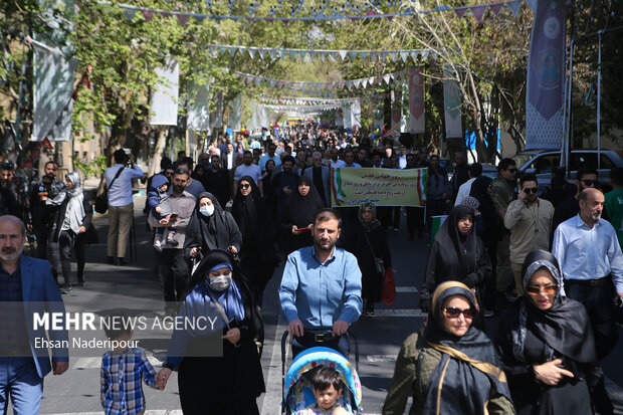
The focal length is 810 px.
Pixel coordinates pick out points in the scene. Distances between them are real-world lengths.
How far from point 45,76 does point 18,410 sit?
33.5 ft

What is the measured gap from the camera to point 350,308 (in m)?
5.12

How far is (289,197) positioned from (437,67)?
16.1m

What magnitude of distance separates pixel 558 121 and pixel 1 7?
9.32 meters

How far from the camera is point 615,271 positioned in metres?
6.75

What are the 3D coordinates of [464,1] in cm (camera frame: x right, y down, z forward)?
(452, -608, 2377)

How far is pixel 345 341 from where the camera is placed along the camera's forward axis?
5.31m

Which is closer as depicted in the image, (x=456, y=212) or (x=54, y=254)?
(x=456, y=212)

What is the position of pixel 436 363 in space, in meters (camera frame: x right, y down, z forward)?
(0.61, 0.75, 3.90)

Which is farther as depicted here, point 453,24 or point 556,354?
point 453,24

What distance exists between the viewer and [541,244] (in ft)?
29.1

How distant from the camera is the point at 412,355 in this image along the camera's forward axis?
13.0 feet

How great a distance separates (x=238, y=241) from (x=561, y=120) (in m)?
6.91

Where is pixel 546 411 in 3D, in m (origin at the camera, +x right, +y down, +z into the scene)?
(1.25, 1.09, 4.29)

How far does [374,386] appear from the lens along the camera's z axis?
6996 millimetres

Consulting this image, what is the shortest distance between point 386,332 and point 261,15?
101 feet

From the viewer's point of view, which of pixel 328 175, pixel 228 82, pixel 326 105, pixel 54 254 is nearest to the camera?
pixel 54 254

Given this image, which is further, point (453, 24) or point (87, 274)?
point (453, 24)

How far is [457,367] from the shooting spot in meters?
3.89

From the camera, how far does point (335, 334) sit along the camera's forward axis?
502cm

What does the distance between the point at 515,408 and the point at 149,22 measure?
15209 mm

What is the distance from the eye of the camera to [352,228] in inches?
389

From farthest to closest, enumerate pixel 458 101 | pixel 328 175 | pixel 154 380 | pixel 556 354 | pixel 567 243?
pixel 458 101, pixel 328 175, pixel 567 243, pixel 154 380, pixel 556 354
